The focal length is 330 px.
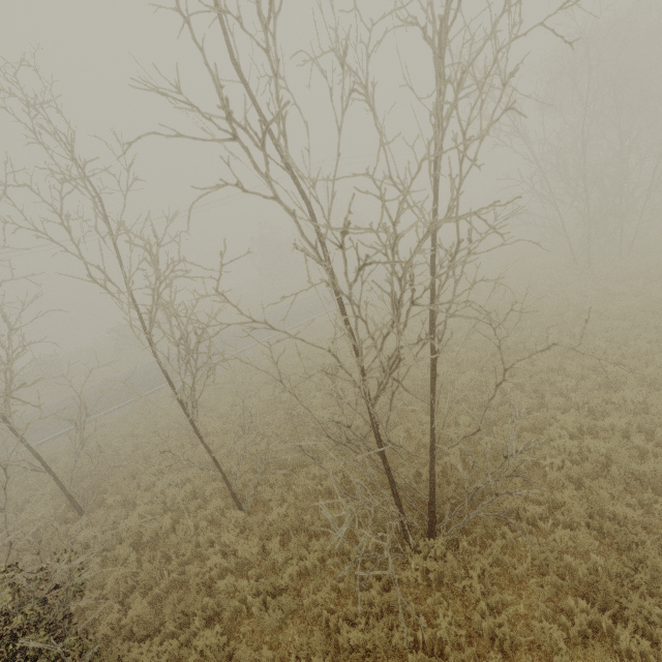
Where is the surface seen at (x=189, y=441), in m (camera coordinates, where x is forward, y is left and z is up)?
(13.50, 5.76, -4.49)

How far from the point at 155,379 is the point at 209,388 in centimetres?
615

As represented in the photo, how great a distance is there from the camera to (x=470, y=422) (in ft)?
32.9

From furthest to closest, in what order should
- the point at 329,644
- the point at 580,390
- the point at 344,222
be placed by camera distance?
the point at 580,390 > the point at 329,644 > the point at 344,222

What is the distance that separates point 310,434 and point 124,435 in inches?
377

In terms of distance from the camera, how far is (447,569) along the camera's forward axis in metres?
6.32

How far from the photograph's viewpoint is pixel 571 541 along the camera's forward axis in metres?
6.18

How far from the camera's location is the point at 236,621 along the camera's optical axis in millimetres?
6922

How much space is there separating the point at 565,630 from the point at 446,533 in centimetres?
211

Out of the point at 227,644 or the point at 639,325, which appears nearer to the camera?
the point at 227,644

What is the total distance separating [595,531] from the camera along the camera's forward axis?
632 cm

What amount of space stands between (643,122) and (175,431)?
33689 millimetres

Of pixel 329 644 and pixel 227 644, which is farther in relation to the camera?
pixel 227 644

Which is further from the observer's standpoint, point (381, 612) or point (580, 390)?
point (580, 390)

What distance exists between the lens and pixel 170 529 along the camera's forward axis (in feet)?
32.2

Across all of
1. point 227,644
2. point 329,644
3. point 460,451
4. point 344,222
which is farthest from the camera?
point 460,451

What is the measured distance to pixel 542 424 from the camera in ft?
30.1

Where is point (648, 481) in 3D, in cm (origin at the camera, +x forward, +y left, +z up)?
(698, -668, -317)

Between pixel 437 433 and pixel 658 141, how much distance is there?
29.7 m

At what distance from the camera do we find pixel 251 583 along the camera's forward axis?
24.0 ft

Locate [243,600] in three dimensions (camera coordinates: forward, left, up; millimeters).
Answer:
(7199, 1901, -5861)

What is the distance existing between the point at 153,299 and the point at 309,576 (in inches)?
279
